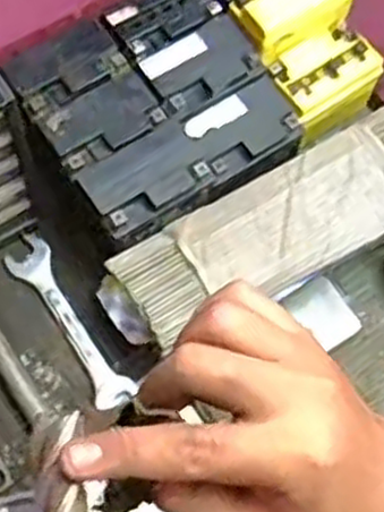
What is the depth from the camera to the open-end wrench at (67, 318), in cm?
77.2
